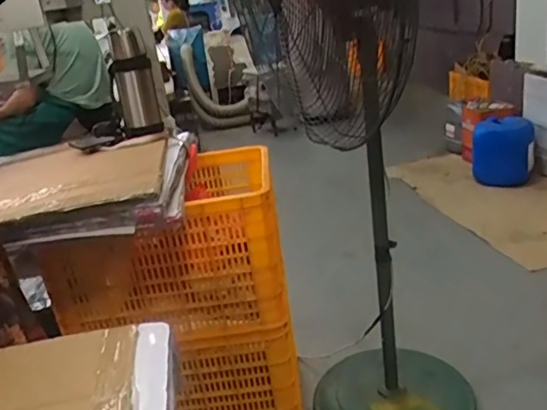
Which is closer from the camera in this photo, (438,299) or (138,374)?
(138,374)

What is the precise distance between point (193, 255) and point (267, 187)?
0.908ft

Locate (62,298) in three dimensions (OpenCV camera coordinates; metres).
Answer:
(-0.576, 0.255, 1.522)

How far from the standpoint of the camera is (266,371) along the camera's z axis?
5.351ft

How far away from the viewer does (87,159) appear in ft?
5.071

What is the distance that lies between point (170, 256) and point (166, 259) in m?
0.014

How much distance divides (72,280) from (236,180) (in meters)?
0.589

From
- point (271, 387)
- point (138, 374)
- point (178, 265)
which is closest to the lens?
point (138, 374)

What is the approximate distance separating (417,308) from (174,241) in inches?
34.94

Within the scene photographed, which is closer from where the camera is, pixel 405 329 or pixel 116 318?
pixel 116 318

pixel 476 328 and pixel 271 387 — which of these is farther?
pixel 476 328

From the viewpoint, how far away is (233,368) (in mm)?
1632

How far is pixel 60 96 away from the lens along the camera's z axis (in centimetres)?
269.9

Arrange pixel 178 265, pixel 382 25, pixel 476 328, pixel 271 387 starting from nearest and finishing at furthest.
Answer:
pixel 382 25 < pixel 178 265 < pixel 271 387 < pixel 476 328

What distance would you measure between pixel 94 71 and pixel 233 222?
5.048 ft

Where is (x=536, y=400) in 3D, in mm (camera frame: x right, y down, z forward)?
(814, 606, 1729)

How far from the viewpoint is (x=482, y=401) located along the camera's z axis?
68.44 inches

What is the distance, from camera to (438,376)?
5.860ft

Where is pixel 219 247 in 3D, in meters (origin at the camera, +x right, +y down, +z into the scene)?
(-0.142, 0.112, 1.479)

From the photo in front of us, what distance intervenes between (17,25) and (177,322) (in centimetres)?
131.5

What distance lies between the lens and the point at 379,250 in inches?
61.34

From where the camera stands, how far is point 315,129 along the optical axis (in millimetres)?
1421

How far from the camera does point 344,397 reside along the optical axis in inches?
69.64
